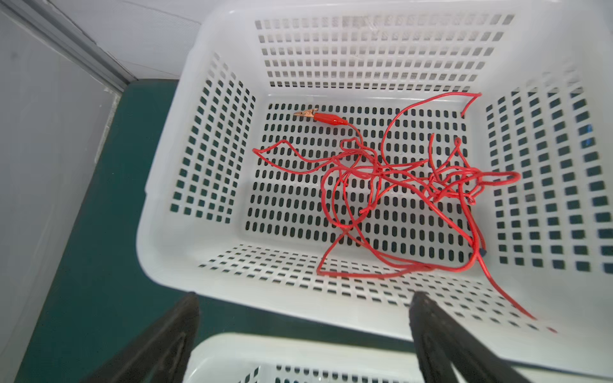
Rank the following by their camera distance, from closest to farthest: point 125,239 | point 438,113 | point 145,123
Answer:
point 438,113 → point 125,239 → point 145,123

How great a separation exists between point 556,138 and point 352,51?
0.199m

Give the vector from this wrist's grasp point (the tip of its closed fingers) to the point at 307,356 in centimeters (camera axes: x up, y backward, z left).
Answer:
(-5.0, -4.0, -0.4)

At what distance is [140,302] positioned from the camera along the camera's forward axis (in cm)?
26.7

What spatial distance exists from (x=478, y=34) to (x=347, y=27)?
0.130 meters

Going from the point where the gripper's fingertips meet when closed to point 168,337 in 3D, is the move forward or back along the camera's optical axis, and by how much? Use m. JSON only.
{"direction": "back", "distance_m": 0.020}

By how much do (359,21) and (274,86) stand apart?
0.128 metres

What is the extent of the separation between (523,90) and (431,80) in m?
0.084

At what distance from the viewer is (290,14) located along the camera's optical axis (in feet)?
0.724

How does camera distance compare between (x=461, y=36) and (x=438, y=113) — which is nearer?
(x=461, y=36)

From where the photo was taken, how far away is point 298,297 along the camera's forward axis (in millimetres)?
143

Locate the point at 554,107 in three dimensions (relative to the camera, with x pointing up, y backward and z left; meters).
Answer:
(0.061, -0.183, -0.216)

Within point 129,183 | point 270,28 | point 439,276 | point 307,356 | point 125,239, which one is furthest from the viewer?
point 129,183

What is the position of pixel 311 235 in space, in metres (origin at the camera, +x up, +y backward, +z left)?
(-0.056, -0.250, -0.011)

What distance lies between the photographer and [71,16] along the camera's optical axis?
283 mm

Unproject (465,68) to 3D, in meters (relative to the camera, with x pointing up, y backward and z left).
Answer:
(0.122, -0.241, -0.184)

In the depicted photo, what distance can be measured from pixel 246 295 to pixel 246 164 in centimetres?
16.5

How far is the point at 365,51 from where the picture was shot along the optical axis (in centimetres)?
24.2

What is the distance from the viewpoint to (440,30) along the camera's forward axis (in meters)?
0.215

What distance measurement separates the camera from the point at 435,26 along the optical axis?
0.213 m

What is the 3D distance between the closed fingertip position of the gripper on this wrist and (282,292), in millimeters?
56

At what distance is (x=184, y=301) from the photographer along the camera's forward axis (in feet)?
0.292

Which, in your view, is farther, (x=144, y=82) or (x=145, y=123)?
(x=144, y=82)

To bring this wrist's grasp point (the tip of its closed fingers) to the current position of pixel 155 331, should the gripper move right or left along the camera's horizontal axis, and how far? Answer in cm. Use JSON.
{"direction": "left", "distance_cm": 4.9}

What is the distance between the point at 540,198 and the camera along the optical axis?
181 mm

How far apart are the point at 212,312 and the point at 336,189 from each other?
7.85 inches

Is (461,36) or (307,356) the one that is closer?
(307,356)
